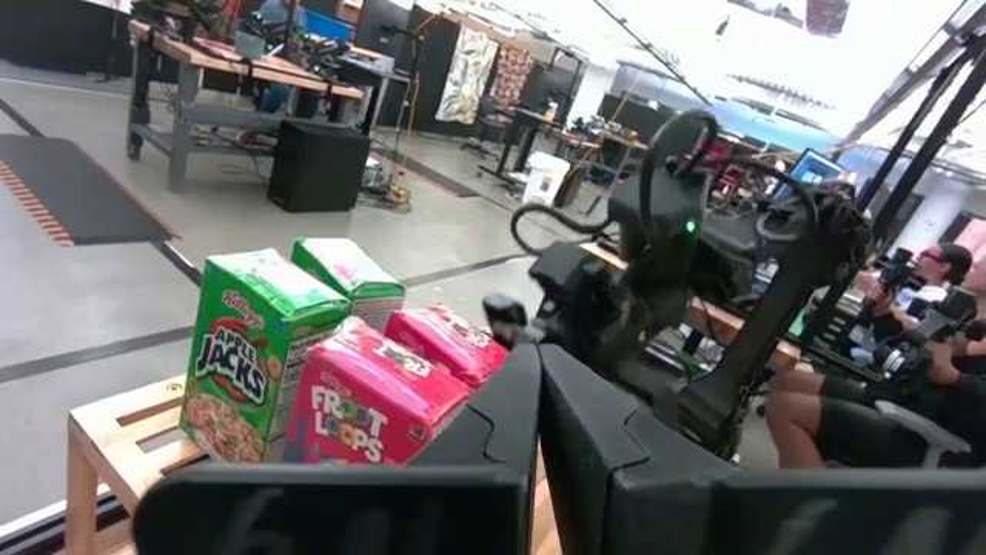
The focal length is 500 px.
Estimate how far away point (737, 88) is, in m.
4.564
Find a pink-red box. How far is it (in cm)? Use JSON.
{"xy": [378, 409], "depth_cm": 21.9}
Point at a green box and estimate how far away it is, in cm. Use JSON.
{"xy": [247, 363], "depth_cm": 26.7}
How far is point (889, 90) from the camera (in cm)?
411.4
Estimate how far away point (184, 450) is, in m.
0.298
